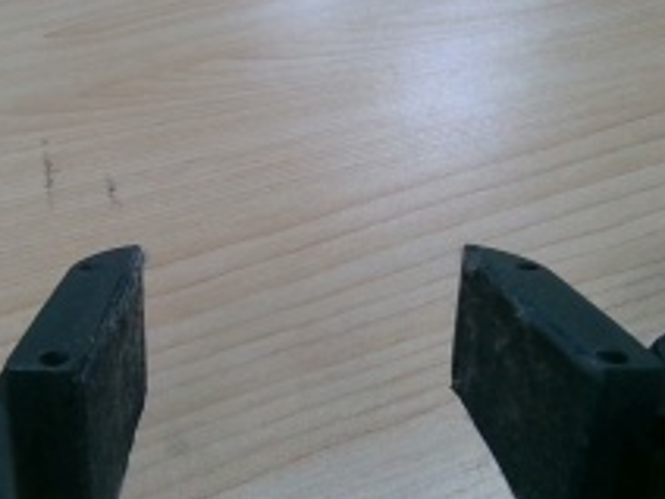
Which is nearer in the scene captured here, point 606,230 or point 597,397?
point 597,397

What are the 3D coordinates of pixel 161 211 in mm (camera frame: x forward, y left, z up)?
(224, 58, 13)

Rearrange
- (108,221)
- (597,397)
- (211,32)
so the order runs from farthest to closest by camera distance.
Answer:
(211,32) → (108,221) → (597,397)

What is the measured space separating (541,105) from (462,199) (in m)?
0.063

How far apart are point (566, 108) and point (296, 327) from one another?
14.0cm

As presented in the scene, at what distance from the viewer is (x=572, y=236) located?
0.220 m

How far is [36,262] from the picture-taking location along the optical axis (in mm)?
207

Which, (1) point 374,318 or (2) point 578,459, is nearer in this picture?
(2) point 578,459

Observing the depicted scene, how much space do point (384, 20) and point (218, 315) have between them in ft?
0.573

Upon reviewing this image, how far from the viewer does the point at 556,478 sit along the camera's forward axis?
0.268 ft

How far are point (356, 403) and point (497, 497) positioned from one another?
39 millimetres

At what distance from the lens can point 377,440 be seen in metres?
0.171

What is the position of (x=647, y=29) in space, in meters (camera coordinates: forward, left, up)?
(0.304, -0.128, 0.091)

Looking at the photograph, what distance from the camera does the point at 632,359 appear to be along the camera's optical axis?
0.076 meters

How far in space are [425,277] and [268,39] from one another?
0.480 feet

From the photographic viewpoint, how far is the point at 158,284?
20.2cm

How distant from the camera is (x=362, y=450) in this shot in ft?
0.553

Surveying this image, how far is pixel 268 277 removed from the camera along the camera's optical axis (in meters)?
0.206

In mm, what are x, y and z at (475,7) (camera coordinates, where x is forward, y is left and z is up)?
(315, -62, 107)

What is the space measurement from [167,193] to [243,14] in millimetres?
124

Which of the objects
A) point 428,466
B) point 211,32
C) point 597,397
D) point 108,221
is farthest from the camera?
point 211,32

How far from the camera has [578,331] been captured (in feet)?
0.269

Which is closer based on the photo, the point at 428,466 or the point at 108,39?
the point at 428,466
